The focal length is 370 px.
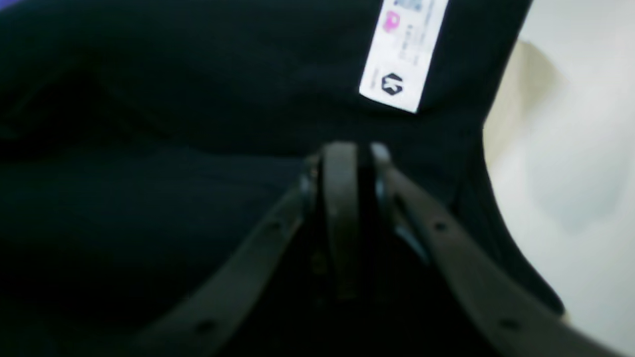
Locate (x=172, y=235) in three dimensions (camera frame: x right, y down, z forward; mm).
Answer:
(-62, 25, 165)

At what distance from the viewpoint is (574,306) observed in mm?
181

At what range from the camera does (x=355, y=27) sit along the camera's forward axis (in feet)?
0.58

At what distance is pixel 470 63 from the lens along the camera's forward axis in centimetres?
16.9

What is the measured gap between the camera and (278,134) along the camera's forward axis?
7.17 inches

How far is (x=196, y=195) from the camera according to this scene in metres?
0.17

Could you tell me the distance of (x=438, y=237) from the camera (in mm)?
76

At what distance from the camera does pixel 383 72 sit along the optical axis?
173 mm

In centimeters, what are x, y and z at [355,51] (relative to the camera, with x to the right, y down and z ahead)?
(1.9, -6.1, 17.7)

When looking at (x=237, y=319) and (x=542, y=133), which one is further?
(x=542, y=133)

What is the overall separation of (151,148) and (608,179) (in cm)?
25.1

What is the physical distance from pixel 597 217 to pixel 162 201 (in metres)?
0.23

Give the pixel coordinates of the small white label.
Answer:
(406, 46)

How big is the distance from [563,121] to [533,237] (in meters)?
0.07

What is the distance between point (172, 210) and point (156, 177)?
0.065 feet

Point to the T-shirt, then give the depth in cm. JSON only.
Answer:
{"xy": [153, 178], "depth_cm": 18.0}

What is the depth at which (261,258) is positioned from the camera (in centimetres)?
7.4

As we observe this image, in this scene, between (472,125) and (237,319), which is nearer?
(237,319)
